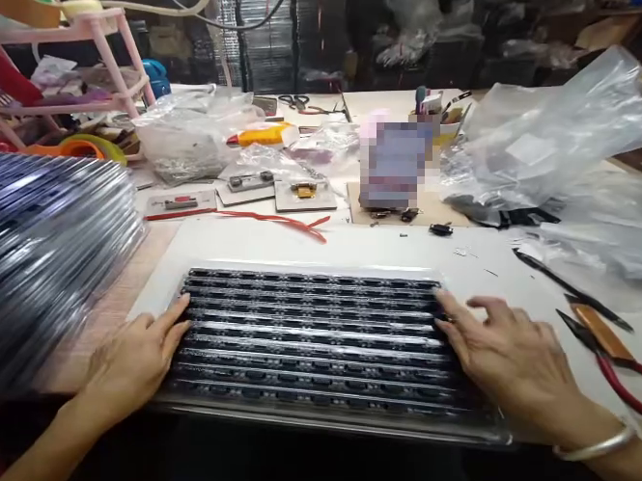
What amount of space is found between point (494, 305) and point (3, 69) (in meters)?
0.825

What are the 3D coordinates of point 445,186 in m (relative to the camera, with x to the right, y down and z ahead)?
(0.214, -0.132, 0.594)

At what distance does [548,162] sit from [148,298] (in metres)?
0.637

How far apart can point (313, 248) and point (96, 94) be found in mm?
519

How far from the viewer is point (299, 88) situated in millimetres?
2316

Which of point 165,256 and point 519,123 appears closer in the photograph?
point 165,256

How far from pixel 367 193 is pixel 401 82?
97.67 inches

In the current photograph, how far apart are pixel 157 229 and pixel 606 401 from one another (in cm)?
58.4

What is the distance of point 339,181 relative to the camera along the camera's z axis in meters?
0.619

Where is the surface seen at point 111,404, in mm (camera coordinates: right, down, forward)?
(-165, 173, 214)

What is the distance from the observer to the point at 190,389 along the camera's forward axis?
27.1 cm

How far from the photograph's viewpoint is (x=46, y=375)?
276 mm

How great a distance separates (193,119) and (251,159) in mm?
145

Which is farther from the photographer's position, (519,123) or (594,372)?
(519,123)

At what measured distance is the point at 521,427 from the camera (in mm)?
266

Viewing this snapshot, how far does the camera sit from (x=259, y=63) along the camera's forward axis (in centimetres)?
223.0

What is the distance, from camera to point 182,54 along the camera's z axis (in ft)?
9.482

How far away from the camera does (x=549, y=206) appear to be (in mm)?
551

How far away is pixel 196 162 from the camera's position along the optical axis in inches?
22.87

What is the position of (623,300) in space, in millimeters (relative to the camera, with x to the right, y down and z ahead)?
(344, 93, 431)
